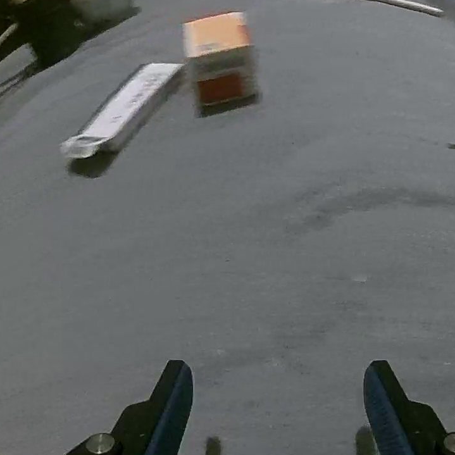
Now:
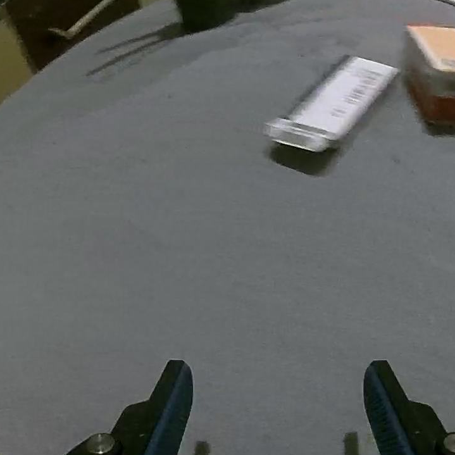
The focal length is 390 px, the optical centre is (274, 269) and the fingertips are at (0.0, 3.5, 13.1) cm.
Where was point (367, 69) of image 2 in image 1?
[154, 72]
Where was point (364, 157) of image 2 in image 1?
[138, 151]
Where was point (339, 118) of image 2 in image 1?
[116, 123]
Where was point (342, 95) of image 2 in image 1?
[124, 102]
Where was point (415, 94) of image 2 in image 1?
[193, 83]
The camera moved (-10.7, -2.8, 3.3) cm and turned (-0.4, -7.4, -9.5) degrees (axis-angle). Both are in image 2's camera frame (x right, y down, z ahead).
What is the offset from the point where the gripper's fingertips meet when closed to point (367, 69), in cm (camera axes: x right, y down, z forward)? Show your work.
Match in image 1: (154, 72)
Lens distortion: too large to triangulate
Depth by eye ~ 26.7 cm
Right of the camera ~ 7.2 cm
Down from the camera ~ -15.5 cm
From the fingertips = (right, down, depth) - fingertips = (7.2, -15.5, 26.7) - (0.0, 3.5, 13.1) = (7.2, -19.0, 13.6) cm
Is that point where the fingertips would close? no
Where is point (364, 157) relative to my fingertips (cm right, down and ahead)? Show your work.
Match in image 1: (138, 151)
Lens distortion: too large to triangulate
Depth by eye ~ 23.7 cm
Right of the camera ~ 5.7 cm
Down from the camera ~ -7.2 cm
From the fingertips = (right, down, depth) - fingertips = (5.7, -7.2, 23.7) - (0.0, 3.5, 13.1) = (5.7, -10.7, 10.6) cm
Is that point where the fingertips would close? no
